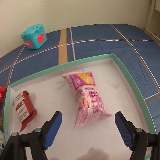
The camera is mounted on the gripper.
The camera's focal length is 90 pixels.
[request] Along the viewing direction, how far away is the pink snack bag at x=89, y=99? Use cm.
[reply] 12.9 centimeters
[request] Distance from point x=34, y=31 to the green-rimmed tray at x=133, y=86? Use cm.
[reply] 34.6 centimeters
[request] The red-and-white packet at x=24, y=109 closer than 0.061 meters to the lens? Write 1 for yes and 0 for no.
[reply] 0
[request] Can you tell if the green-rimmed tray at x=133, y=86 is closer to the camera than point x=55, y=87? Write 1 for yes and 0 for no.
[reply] 1
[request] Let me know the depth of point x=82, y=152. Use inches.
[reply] 4.6 inches
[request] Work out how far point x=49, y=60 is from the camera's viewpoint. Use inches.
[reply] 9.9 inches
